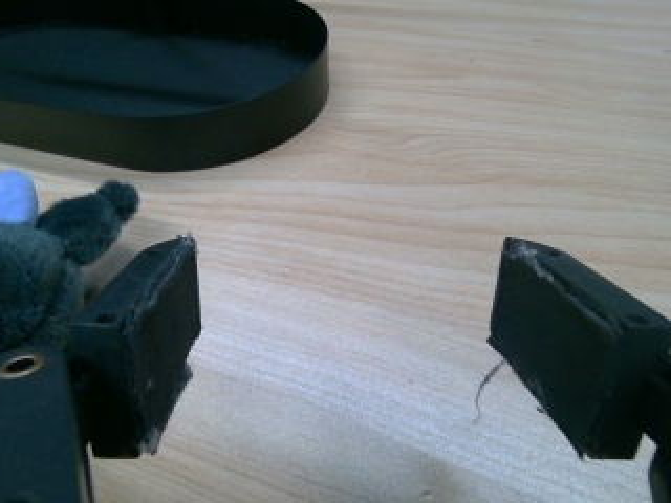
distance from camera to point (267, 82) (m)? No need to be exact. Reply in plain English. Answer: As far as I can tell, point (267, 82) is 0.27 metres from the camera.
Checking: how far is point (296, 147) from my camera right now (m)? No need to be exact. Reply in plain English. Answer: Point (296, 147) sits 0.23 metres from the camera.
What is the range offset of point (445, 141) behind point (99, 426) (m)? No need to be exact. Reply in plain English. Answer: The difference in camera distance, point (445, 141) minus point (99, 426), is 0.16 metres.
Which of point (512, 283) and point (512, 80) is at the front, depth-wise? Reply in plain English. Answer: For point (512, 283) versus point (512, 80), closer to the camera is point (512, 283).
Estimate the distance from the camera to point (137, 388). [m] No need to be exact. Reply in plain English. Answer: The picture puts point (137, 388) at a depth of 0.07 metres.
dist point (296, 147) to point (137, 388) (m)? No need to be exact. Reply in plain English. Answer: Point (137, 388) lies at a distance from point (296, 147) of about 0.18 metres.
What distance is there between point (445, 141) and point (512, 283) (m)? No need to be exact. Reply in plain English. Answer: A string stretched from point (445, 141) to point (512, 283) would measure 0.15 metres.
